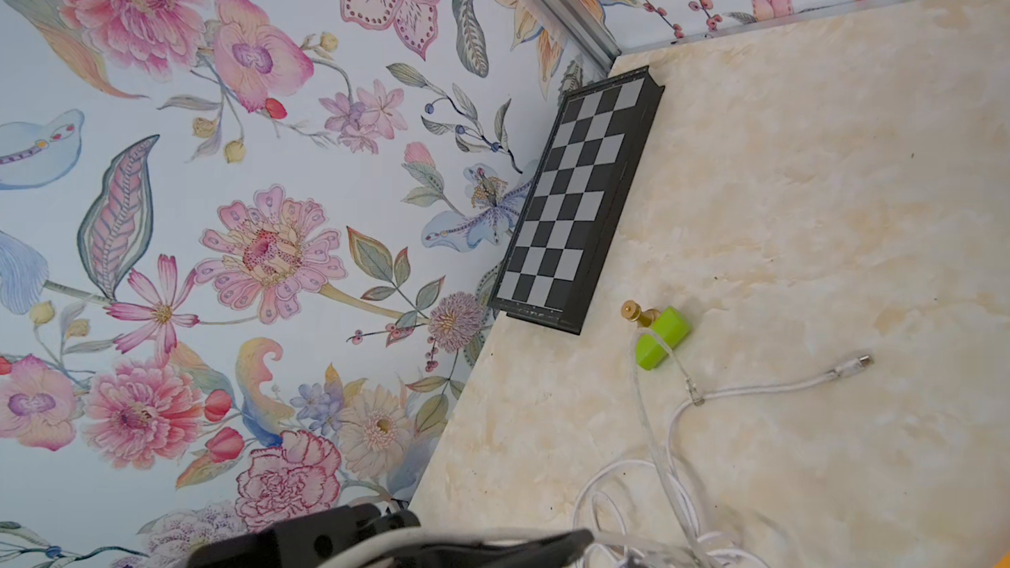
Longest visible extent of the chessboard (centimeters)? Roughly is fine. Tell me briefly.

close to 32 centimeters

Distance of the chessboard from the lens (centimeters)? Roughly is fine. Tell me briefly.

59 centimeters from the camera.

